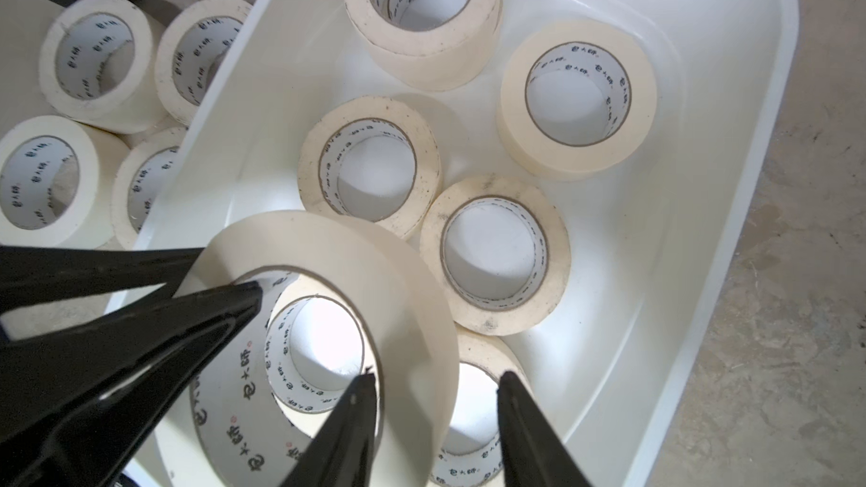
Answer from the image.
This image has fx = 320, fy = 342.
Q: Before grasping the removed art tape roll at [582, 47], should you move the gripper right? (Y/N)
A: Y.
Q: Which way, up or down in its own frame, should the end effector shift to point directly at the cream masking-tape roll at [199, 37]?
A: Move up.
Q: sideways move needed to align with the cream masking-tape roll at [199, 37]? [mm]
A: It's 221 millimeters to the left.
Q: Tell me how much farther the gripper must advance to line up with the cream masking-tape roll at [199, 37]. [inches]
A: Estimated 10.6 inches.
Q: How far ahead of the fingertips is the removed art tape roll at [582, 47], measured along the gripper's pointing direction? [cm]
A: Around 22.2 centimeters to go.
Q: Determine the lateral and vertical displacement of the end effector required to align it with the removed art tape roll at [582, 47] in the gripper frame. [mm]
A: Move 117 millimeters to the right and 82 millimeters up.
